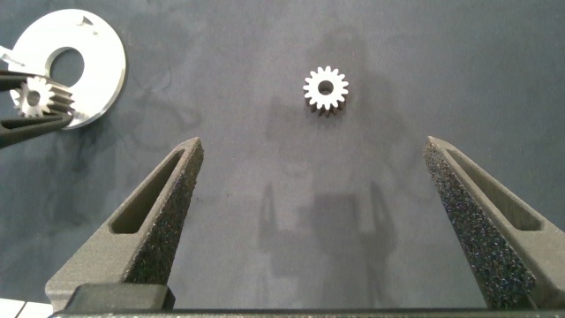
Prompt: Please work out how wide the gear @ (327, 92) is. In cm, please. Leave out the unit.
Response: 4.0

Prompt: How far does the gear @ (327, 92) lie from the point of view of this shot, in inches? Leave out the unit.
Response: 11.3

